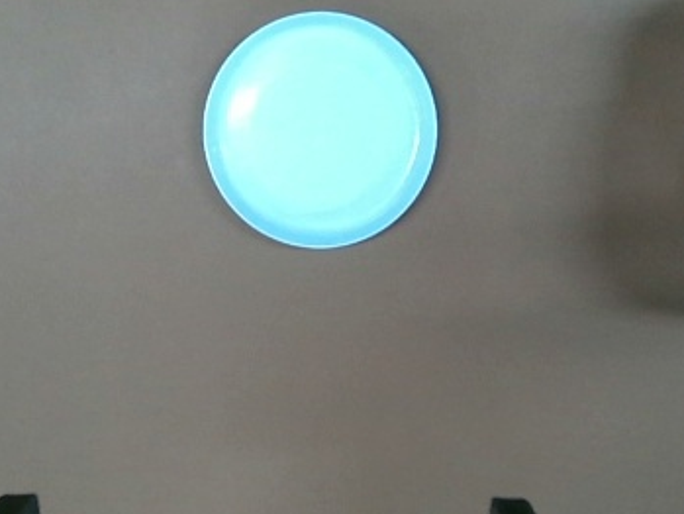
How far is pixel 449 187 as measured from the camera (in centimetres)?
62.8

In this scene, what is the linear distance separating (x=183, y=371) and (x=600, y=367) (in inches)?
14.01

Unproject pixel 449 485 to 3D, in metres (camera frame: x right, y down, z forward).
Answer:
(0.093, 0.199, 0.667)

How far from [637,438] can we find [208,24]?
19.75 inches

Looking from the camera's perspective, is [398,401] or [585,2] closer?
[585,2]

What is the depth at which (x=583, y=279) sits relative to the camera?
64.1cm

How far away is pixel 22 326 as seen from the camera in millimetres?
644

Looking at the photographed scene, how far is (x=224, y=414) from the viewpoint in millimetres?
657

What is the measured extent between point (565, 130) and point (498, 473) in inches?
11.71

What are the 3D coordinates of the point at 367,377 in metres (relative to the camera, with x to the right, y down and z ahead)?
(0.021, 0.103, 0.652)

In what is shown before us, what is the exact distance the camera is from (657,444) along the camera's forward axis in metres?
0.662

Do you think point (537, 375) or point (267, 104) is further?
point (537, 375)

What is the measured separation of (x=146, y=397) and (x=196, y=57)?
0.291 meters

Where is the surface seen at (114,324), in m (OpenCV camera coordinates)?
(-0.195, 0.058, 0.645)

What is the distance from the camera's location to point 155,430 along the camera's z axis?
0.659 meters

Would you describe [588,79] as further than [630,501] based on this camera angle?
No

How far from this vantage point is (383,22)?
609mm

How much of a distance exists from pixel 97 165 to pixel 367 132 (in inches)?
8.89

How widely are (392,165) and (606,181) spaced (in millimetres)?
176

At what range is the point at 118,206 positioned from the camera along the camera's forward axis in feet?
2.065

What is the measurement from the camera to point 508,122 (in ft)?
2.038
